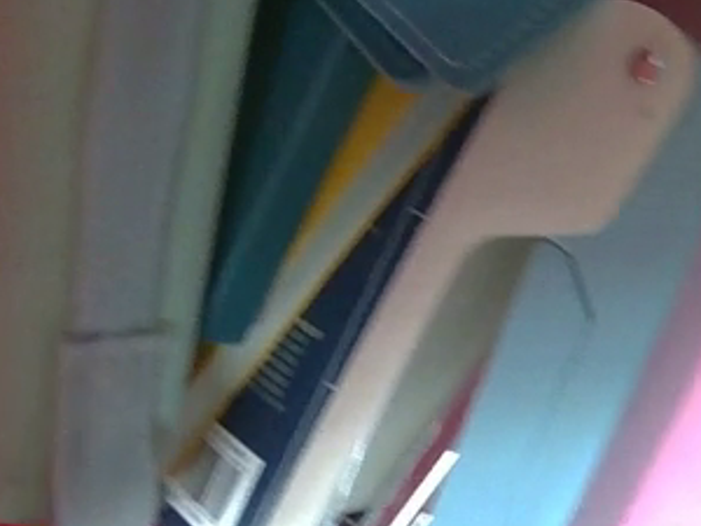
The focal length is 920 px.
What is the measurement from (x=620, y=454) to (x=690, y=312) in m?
0.032

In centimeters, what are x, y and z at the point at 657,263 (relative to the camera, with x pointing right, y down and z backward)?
(5.6, 0.0, -16.0)

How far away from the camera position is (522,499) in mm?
172

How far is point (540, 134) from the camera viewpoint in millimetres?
175

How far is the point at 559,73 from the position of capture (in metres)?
0.173

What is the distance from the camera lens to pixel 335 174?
0.720 feet

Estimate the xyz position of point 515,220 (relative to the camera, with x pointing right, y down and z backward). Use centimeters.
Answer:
(3.2, -0.8, -17.7)

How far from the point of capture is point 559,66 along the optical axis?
17.3 cm

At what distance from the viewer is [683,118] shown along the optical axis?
15.7cm

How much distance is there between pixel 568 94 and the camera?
0.561 feet

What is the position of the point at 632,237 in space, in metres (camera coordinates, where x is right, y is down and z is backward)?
(0.052, -0.005, -0.163)

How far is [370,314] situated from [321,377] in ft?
0.073

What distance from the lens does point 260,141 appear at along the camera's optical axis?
213 mm

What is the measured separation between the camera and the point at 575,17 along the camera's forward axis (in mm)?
169
